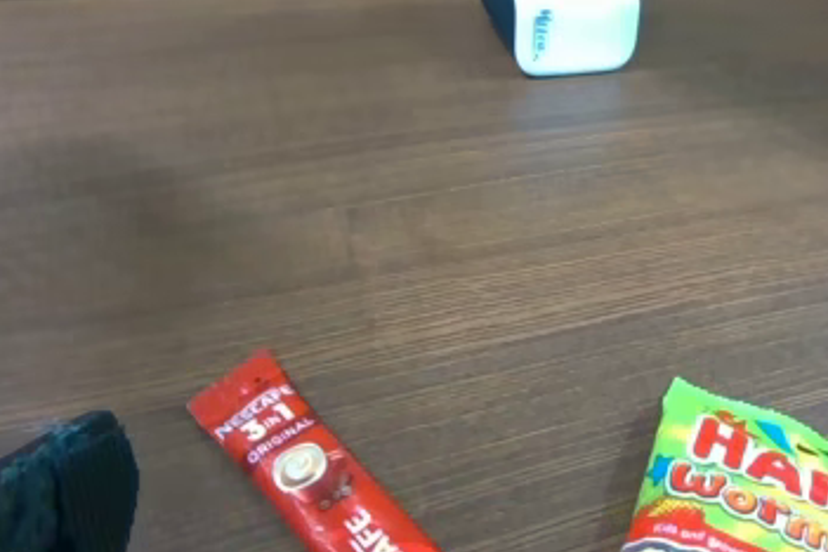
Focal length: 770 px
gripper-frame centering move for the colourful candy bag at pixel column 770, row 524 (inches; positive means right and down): 3.0, 5.1
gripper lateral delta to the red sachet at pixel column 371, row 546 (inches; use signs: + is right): -1.9
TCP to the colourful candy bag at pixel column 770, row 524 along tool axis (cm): 9.7
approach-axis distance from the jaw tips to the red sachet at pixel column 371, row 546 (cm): 9.3
